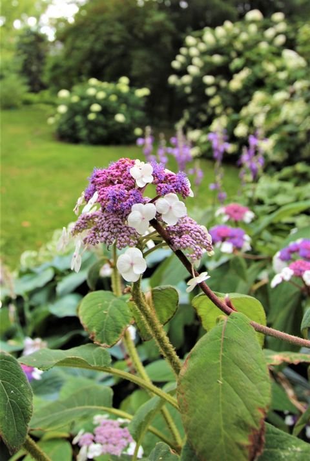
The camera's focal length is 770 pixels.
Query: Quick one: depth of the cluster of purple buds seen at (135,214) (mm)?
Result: 676
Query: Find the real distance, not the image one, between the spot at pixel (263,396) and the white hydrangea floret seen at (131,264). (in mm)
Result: 166
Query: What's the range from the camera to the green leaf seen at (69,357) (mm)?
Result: 755
